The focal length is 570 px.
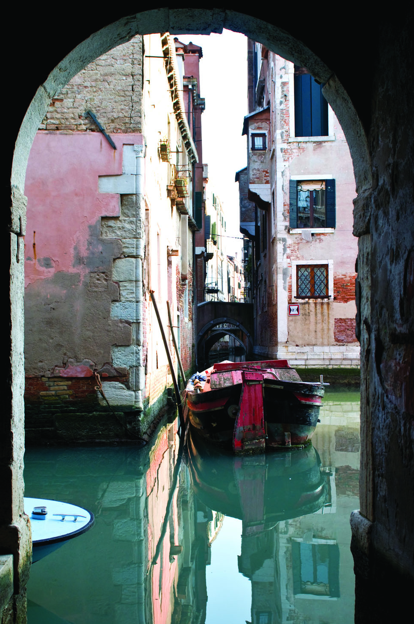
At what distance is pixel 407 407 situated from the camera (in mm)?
2185

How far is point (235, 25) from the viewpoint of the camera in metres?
2.80

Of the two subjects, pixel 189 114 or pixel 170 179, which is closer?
pixel 170 179

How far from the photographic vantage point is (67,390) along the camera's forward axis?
23.2 feet

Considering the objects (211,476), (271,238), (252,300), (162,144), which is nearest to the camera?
(211,476)

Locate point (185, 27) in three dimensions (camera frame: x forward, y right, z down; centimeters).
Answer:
(286, -11, -142)

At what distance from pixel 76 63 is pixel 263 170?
15.2 meters

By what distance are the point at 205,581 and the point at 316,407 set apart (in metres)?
4.23

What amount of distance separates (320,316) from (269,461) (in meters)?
8.05

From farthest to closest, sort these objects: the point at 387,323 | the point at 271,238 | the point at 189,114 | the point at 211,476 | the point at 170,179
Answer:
1. the point at 189,114
2. the point at 271,238
3. the point at 170,179
4. the point at 211,476
5. the point at 387,323

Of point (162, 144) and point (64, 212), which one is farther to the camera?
point (162, 144)

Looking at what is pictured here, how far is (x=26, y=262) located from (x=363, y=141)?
17.8ft

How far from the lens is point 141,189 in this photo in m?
7.23

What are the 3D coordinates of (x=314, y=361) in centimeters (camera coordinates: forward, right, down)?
(1440, 270, 126)

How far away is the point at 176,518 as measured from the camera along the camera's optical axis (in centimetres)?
481

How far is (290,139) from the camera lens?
14981 mm

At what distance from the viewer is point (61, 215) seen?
23.4 feet

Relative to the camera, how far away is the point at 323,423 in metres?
9.30

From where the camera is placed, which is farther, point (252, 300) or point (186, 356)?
point (252, 300)

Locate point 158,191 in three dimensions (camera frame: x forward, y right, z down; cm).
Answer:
(981, -84, -206)

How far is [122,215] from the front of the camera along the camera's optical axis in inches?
281

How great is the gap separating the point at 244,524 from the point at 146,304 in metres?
3.65

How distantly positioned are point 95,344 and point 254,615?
4463 mm
